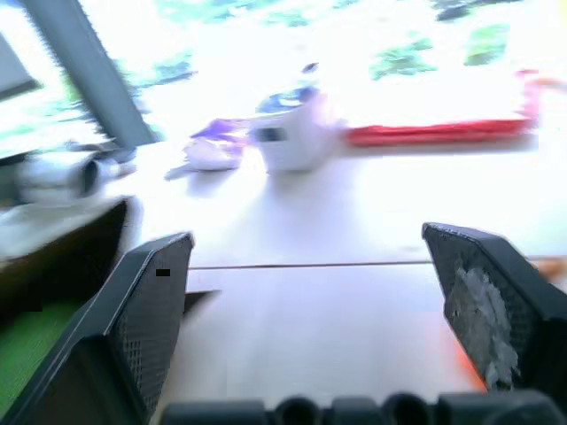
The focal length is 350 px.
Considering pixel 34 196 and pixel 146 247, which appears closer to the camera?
pixel 146 247

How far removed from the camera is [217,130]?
54.0 centimetres

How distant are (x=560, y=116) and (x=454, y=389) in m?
0.31

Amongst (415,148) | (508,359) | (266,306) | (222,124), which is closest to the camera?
(508,359)

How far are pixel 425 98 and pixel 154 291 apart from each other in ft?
1.48

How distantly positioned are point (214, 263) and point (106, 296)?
0.28m

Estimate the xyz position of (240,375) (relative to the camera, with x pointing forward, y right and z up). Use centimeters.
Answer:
(24.0, -2.6, -11.2)

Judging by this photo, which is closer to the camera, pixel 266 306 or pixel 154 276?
pixel 154 276

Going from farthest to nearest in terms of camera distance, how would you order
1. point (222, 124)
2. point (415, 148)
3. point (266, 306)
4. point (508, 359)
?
point (222, 124) → point (415, 148) → point (266, 306) → point (508, 359)

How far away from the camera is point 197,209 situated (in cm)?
45.2

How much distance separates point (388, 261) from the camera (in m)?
0.28

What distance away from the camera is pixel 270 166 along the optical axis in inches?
17.86

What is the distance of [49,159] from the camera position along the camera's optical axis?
60.1cm

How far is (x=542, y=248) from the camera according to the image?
24.2 cm

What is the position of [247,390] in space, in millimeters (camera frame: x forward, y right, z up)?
(230, -20, -117)

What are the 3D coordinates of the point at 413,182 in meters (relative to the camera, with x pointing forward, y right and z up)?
(0.348, 0.134, 0.030)

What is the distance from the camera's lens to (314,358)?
0.766ft

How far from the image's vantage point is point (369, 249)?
0.30 m

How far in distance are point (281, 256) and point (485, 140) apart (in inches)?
9.72

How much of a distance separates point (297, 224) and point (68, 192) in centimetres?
44.3

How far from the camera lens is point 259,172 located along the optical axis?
477 millimetres

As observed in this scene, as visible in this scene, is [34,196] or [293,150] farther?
[34,196]

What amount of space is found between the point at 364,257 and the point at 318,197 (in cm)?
11.0
